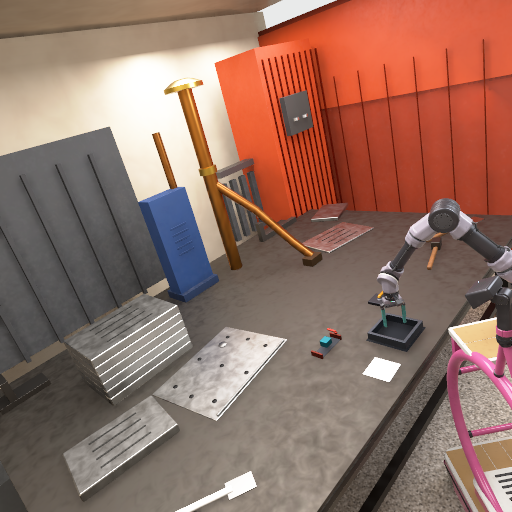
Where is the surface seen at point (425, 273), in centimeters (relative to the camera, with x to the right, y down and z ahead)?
(105.8, 10.9, 250.9)

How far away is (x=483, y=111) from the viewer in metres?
3.409

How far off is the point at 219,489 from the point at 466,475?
128.5 cm

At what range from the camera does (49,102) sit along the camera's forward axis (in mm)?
3149

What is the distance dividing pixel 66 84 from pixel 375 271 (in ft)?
9.187

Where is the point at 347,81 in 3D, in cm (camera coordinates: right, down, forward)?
(93.0, -177.3, 408.5)

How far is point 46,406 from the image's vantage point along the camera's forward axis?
2.221m

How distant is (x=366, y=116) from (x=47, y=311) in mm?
3449

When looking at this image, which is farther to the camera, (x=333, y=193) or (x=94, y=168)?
(x=333, y=193)

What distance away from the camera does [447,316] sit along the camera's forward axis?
2.073m

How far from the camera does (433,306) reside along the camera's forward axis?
218.0 cm

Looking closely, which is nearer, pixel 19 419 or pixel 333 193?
pixel 19 419

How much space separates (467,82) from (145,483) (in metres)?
3.692

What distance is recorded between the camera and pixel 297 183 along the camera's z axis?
406.3 centimetres

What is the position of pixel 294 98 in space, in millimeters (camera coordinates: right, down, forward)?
(363, -1484, 3787)

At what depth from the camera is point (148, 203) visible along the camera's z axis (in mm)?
2706

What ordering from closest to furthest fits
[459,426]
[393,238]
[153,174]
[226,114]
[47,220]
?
[459,426]
[47,220]
[393,238]
[153,174]
[226,114]

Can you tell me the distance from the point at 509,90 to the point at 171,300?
315.5 cm

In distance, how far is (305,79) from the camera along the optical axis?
3.981 m

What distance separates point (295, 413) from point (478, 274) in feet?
4.635

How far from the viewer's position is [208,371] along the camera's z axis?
213.5 centimetres

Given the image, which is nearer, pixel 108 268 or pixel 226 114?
pixel 108 268

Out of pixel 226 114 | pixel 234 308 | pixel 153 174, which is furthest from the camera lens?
pixel 226 114
